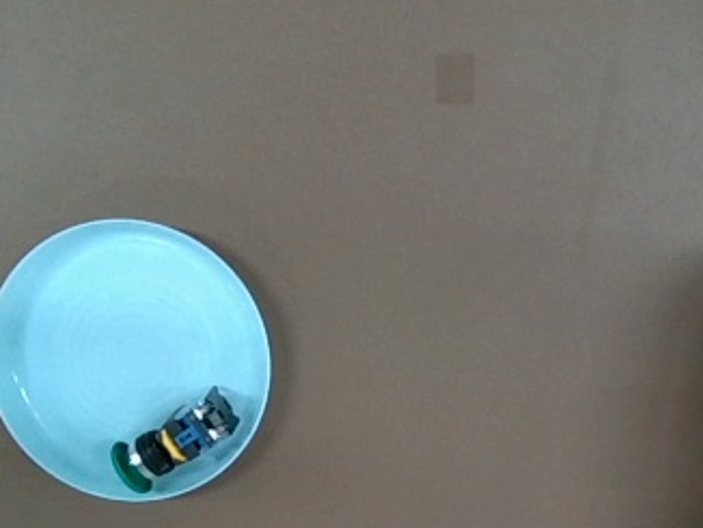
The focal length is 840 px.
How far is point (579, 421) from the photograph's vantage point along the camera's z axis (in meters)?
0.538

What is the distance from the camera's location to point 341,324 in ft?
1.786

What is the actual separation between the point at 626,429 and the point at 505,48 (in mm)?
256

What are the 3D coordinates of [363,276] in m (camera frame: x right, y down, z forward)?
(0.008, 0.009, 0.542)

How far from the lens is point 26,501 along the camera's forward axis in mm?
566

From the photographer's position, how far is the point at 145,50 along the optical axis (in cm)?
54.2

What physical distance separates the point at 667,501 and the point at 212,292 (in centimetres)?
33.2

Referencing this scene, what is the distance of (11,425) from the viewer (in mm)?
542

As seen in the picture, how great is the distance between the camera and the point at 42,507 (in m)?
0.566

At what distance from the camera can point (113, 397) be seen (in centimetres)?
55.4

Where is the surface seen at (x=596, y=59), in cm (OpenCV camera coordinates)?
(15.1, -12.5, 52.4)

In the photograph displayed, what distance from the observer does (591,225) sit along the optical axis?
53.0 centimetres

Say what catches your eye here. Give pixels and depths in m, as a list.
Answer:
- blue dish (80, 322): 0.554 m

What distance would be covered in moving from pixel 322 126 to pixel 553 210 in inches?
6.08

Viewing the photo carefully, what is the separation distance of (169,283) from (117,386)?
0.256ft
